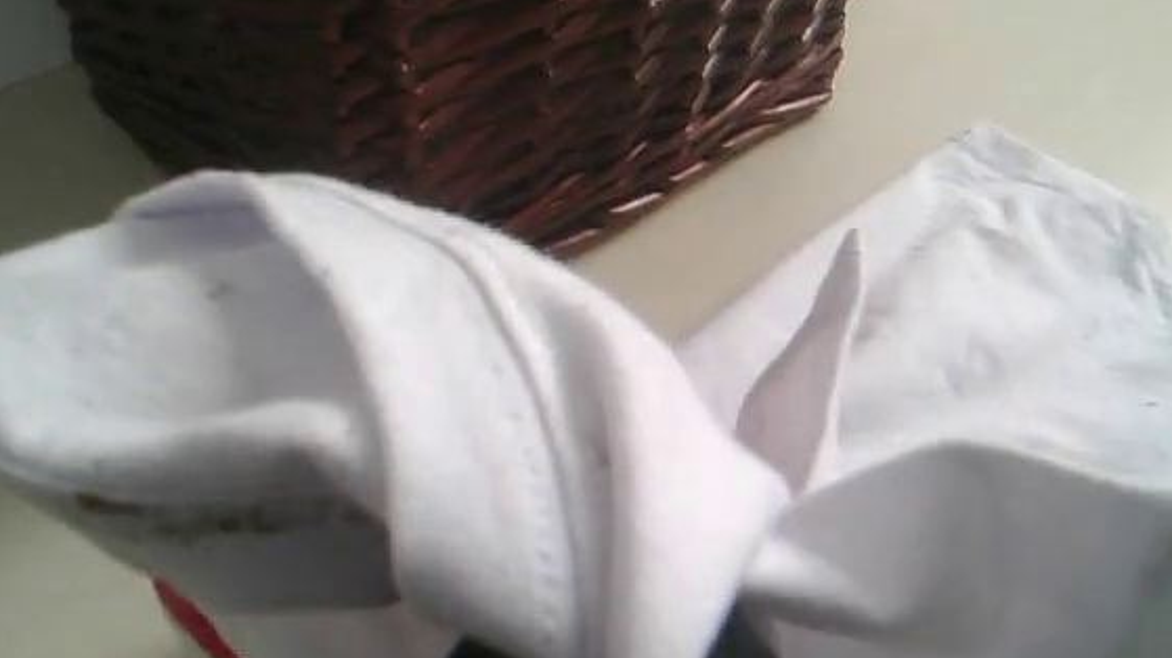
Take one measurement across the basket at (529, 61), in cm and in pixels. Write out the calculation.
Actual size ≈ 32.1 cm
Edges: (89, 72), (833, 72)
Apparent size = 833 − 89 = 744 px
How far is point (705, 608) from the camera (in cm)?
9.1
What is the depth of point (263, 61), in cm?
30.8
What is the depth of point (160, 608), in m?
0.311
